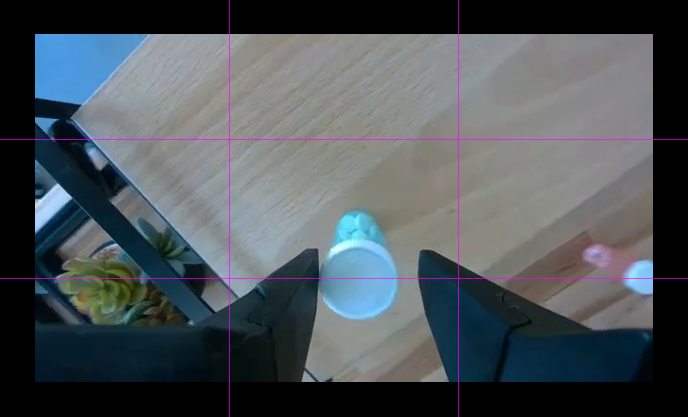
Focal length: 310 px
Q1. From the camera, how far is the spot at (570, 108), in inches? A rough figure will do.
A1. 6 in

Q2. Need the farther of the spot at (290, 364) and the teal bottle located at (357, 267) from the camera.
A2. the teal bottle located at (357, 267)

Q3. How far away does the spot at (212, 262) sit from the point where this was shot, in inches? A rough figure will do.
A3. 7 in

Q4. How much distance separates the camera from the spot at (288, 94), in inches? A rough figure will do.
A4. 6 in

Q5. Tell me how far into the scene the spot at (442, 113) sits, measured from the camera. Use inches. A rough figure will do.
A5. 6 in

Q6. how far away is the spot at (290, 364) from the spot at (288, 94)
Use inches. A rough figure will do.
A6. 5 in

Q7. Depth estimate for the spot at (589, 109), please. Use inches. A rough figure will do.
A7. 6 in

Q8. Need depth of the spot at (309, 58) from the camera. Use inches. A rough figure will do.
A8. 6 in

